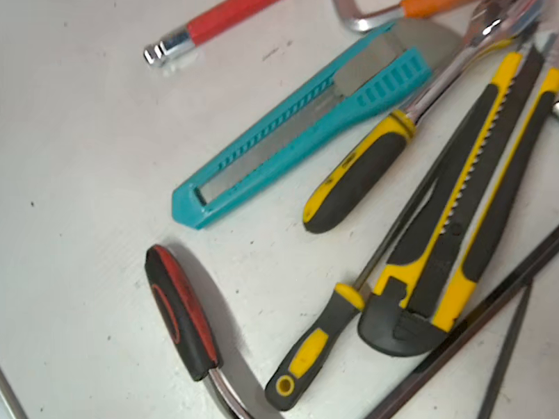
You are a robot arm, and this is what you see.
If one sentence says the red-and-black handle is not left of centre and another says the red-and-black handle is not right of centre, which sentence is wrong, the second or the first?
The first.
To spot the red-and-black handle near the end of an edge-to-edge sweep of the photo, should the sweep begin at the left or right edge?
Right.
